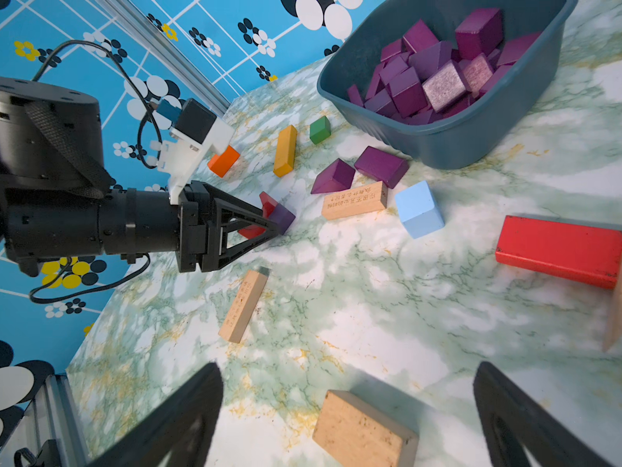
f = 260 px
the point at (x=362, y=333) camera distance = 21.5 centimetres
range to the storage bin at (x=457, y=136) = 18.4 centimetres
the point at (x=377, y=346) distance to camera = 20.2 centimetres
